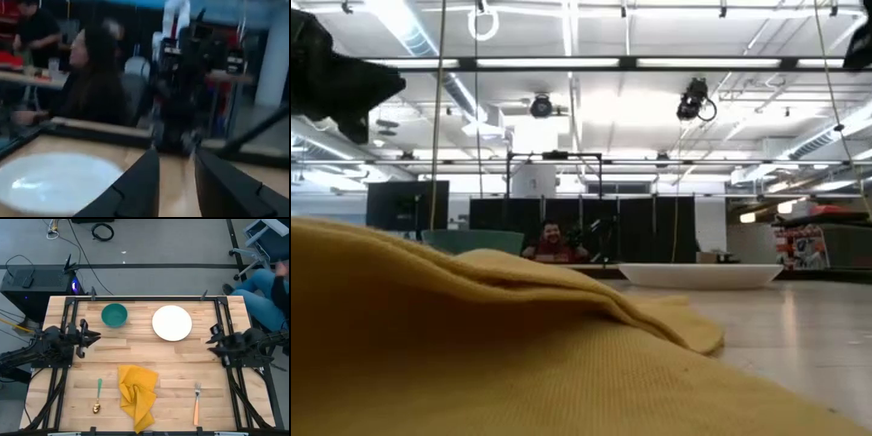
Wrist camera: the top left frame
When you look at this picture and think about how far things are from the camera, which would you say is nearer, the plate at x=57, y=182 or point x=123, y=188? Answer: point x=123, y=188
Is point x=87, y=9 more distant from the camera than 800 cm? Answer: no
